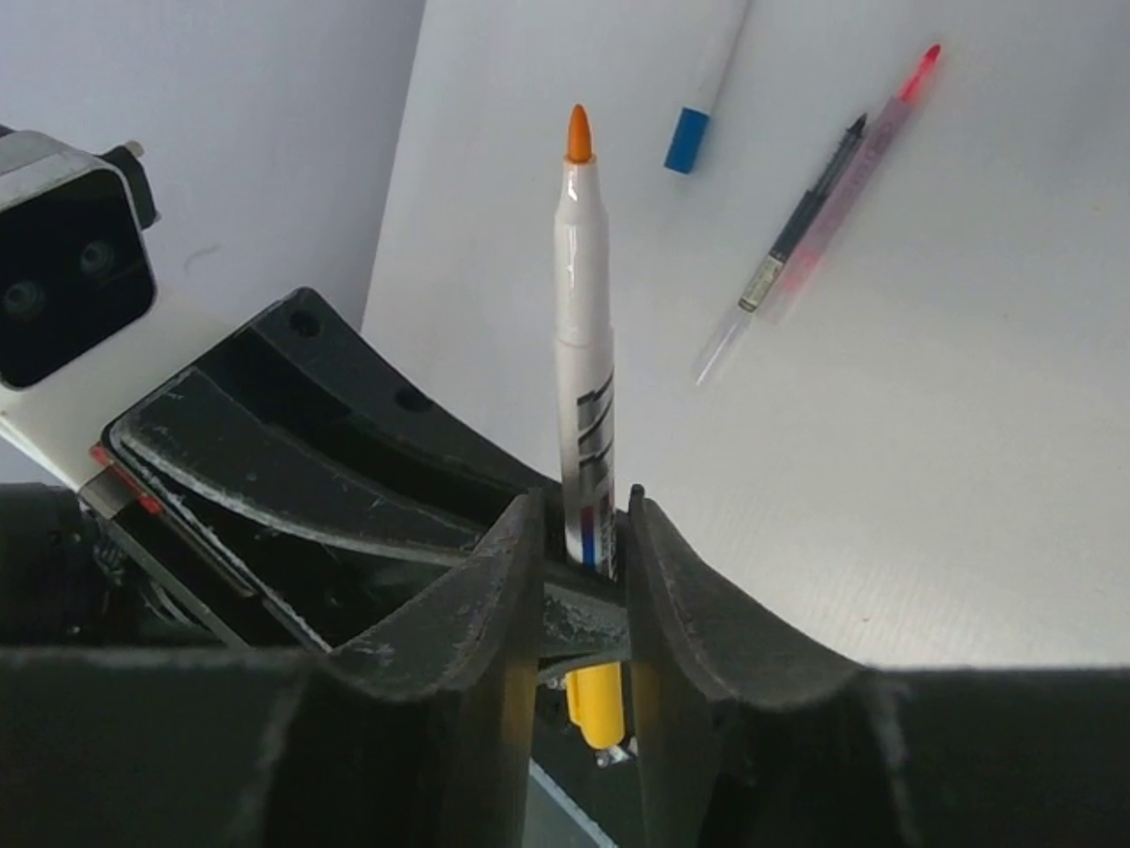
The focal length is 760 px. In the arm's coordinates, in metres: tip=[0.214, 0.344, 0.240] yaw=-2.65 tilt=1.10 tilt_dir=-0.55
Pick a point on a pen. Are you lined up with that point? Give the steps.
Pen: pixel (583, 308)
Spot straight below the gripper: (584, 510)
Gap right in the image ≈ 0.021 m
Gap up in the image ≈ 0.035 m
Image right, in the arm's axes = (cos(yaw), sin(yaw)) = (cos(-2.65), sin(-2.65)) = (-0.882, -0.472)
Image up, in the arm's axes = (-sin(yaw), cos(yaw)) = (0.472, -0.882)
Move = gap right · image right + gap up · image up = 0.021 · (-0.882, -0.472) + 0.035 · (0.472, -0.882) = (-0.002, -0.041) m
New position = tip + move = (0.214, 0.344) + (-0.002, -0.041) = (0.212, 0.303) m
Length of the move = √((-0.002)² + (-0.041)²) = 0.041 m
Lined up (within 0.02 m)? 0.041 ≥ 0.02, so no
